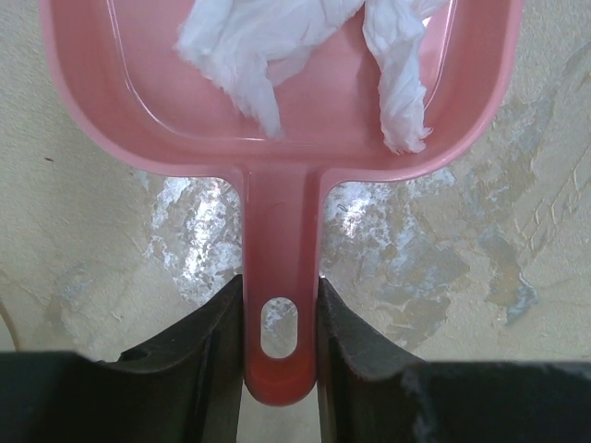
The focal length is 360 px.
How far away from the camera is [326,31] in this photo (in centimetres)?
12.4

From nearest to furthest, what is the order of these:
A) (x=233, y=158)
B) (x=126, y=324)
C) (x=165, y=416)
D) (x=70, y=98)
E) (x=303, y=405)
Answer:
(x=165, y=416) → (x=70, y=98) → (x=233, y=158) → (x=126, y=324) → (x=303, y=405)

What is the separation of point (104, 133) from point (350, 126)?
8.5 centimetres

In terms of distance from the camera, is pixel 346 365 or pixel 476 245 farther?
pixel 476 245

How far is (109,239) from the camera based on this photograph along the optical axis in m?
0.155

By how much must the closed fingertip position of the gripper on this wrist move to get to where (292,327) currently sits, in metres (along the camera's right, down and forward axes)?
(0.004, 0.026, 0.028)

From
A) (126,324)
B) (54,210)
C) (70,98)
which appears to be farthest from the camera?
(126,324)

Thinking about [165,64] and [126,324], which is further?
[126,324]

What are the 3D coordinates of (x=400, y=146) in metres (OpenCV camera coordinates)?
(0.036, -0.028, 0.130)

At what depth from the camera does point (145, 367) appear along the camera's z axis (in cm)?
6.0

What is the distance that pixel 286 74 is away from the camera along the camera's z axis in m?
0.131

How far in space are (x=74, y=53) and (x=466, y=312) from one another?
0.191 meters

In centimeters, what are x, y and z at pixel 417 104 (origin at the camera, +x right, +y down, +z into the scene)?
(4.1, -4.2, 12.6)

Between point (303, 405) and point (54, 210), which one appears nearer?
point (54, 210)

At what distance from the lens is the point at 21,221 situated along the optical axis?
0.151m

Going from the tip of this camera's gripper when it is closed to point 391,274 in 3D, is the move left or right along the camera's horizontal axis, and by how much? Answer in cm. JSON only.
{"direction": "right", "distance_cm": 5.0}

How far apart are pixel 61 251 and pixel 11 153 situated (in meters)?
0.044

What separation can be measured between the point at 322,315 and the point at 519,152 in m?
0.110

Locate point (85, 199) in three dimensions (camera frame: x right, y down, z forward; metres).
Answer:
(-0.090, -0.010, 0.148)

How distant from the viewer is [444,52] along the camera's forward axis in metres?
0.132

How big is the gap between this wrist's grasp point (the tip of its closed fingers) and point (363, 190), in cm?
5.1

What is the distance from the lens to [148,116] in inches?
5.34

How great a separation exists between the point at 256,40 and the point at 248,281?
0.271ft

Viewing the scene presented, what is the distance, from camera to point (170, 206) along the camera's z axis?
15.1cm

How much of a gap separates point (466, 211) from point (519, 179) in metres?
0.025

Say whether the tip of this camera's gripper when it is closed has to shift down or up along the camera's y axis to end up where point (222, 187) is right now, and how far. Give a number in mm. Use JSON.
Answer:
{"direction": "up", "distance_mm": 39}

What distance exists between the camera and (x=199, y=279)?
0.164 meters
